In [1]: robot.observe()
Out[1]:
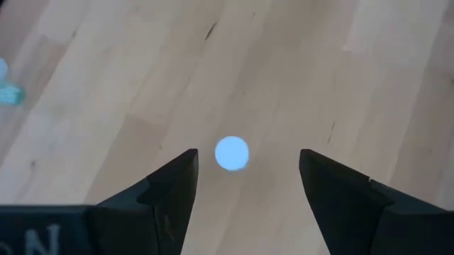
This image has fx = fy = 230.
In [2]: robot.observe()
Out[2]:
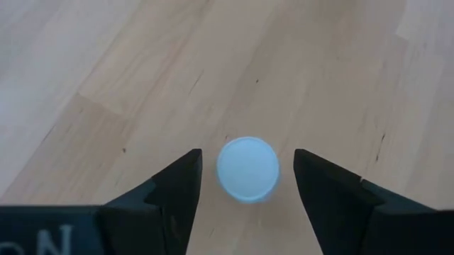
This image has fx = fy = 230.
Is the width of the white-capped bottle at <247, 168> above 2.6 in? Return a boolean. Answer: false
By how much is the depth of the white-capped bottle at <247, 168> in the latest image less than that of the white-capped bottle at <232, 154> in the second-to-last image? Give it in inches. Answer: 3.3
